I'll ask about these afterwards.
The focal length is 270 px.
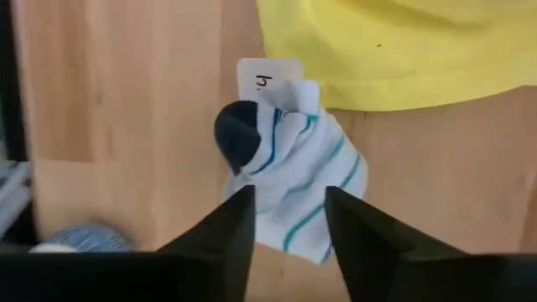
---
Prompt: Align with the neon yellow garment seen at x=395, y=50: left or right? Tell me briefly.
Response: Right.

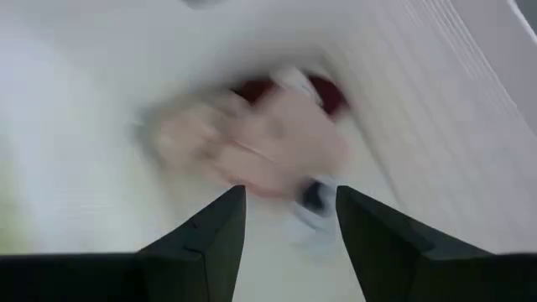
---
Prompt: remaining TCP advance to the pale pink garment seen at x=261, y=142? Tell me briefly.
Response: 17.8 cm in the pointing direction.

